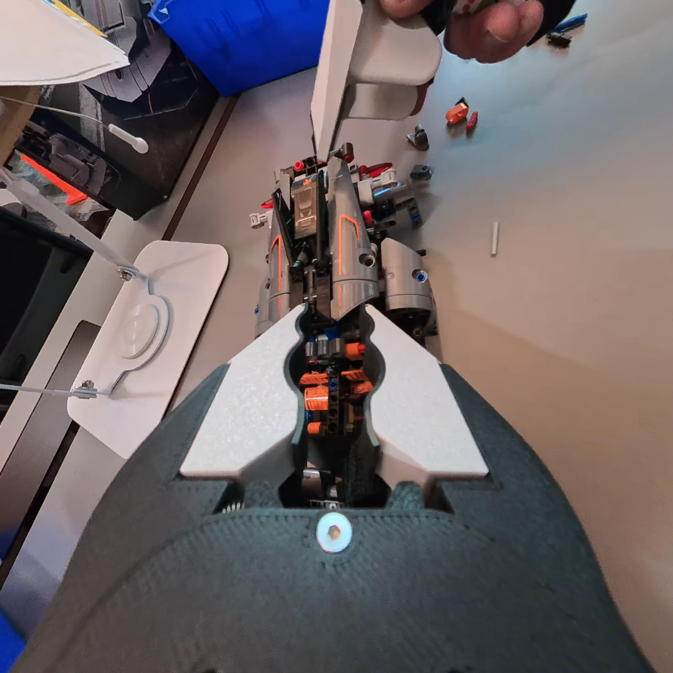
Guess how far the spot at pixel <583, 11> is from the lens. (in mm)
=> 213 mm
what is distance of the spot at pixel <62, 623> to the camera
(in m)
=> 0.043 m
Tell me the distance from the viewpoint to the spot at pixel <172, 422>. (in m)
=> 0.074 m
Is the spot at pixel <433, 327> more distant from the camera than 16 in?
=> no
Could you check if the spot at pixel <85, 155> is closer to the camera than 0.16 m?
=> no
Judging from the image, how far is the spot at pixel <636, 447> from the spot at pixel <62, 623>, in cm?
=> 20.1 cm
